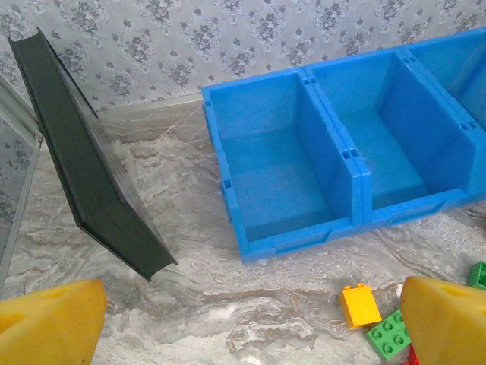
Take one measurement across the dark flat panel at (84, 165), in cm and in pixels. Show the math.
Physical size ≈ 37.3 cm
Endpoints: (17, 41), (146, 279)
Size in the image = √((146 - 17)² + (279 - 41)²) = 271 px
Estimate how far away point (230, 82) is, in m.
0.433
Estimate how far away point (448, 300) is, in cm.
7.2
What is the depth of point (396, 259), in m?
0.389
